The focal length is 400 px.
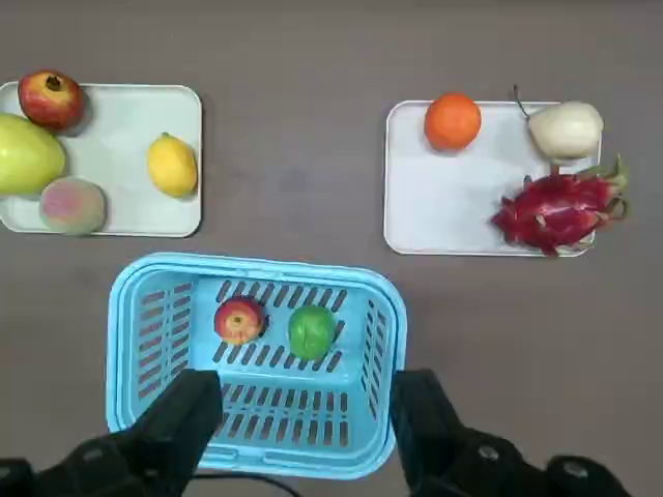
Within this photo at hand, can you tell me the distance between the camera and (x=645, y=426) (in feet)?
1.985

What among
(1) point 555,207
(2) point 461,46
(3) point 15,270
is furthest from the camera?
(3) point 15,270

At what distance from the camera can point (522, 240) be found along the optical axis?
1.748ft

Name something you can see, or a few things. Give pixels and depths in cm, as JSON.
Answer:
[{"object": "basket", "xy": [136, 341], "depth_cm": 45.4}, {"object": "green apple", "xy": [311, 328], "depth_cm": 53.2}]

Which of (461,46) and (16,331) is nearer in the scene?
(461,46)

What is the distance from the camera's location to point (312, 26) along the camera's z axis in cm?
57.3

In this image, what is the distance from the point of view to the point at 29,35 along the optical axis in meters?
0.583

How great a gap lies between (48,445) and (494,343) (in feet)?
2.342

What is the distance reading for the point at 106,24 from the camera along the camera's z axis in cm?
57.9

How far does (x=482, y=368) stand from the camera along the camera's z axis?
0.604 metres

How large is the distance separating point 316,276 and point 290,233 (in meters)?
0.184

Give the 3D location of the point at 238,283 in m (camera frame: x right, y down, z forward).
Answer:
(-0.144, 0.046, 0.603)

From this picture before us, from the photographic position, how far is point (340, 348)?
1.987 feet

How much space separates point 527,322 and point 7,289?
2.605 feet

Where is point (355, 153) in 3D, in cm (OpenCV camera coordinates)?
(3.1, -14.5, 58.5)

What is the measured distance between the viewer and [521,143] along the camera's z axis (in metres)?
0.578

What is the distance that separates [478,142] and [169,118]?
452 mm

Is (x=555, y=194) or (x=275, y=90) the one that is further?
(x=275, y=90)
